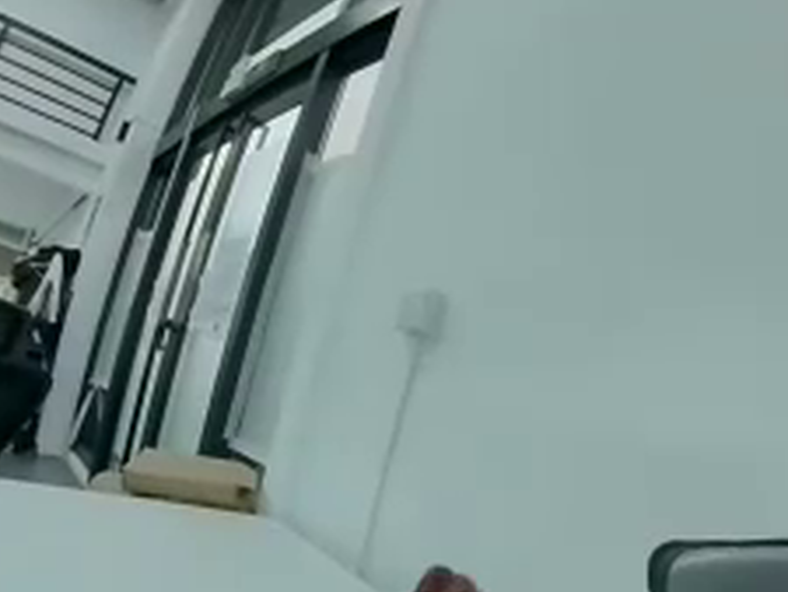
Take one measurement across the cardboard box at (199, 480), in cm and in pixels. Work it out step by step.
True span ≈ 29.4 cm
Endpoints: (123, 470), (255, 488)
Apparent span = sqrt((255 - 123)^2 + (488 - 470)^2) = 133 px
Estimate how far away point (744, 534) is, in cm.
54.1
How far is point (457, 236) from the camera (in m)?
0.987
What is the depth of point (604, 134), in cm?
81.0
